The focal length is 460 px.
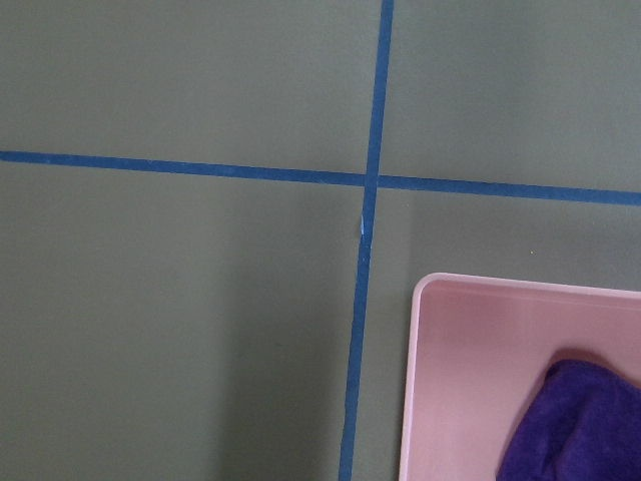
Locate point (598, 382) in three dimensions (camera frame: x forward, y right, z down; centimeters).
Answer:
(32.0, 19.2, 9.9)

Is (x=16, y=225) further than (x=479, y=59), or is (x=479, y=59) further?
(x=16, y=225)

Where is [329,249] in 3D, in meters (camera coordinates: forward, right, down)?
(0.377, 0.006, 0.008)

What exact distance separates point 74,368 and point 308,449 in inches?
8.28

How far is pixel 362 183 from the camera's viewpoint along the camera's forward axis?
0.38 meters

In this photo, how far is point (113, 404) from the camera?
0.39m

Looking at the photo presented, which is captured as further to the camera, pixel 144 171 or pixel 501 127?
pixel 144 171

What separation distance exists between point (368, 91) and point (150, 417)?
12.75 inches

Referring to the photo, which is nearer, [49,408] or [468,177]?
[468,177]

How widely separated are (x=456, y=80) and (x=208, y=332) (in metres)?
0.29

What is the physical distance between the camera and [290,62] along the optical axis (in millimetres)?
392

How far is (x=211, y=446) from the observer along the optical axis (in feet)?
1.23

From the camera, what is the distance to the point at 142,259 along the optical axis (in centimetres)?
39.5

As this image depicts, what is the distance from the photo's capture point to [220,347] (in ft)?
1.25

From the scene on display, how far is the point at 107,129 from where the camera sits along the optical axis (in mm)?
409

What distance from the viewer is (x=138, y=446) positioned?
1.256 feet

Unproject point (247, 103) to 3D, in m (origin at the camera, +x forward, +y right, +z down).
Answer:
(0.394, -0.063, -0.115)

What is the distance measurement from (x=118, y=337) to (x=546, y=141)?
383 millimetres

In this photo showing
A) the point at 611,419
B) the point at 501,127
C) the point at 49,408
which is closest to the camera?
the point at 611,419

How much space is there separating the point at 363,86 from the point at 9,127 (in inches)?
12.70

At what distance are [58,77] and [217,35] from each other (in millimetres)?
152

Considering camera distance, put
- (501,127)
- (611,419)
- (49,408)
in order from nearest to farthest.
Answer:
1. (611,419)
2. (501,127)
3. (49,408)

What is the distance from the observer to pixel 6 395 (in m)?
0.40
